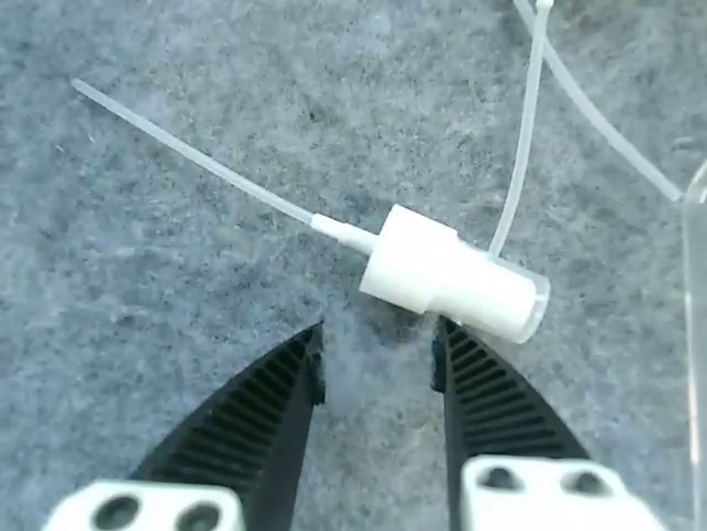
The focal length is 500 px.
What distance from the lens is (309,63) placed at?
0.138m

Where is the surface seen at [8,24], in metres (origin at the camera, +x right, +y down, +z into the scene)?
(-0.100, -0.070, 0.144)

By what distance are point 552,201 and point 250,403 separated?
0.092 metres

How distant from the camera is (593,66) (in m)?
0.134

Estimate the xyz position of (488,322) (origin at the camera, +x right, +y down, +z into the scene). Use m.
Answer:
(0.034, 0.014, 0.124)

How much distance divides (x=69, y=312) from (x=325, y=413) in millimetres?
76

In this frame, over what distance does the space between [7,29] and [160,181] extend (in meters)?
0.066

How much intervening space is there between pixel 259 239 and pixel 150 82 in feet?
0.177

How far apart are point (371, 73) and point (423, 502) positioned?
4.55 inches

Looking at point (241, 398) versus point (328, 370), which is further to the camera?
point (328, 370)

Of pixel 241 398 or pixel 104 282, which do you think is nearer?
pixel 241 398

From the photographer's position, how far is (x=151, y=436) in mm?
137

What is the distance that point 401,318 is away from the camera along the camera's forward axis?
13.4 cm

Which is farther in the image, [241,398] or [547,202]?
[547,202]

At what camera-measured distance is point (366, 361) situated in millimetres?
134

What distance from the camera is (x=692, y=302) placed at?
0.425 ft

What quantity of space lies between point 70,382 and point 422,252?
0.103m

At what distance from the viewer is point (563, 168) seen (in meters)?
0.133

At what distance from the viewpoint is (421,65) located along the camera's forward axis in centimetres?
13.7

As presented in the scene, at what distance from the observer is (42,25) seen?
144 mm

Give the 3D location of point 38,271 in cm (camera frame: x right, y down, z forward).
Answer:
(-8.8, 0.2, 14.0)
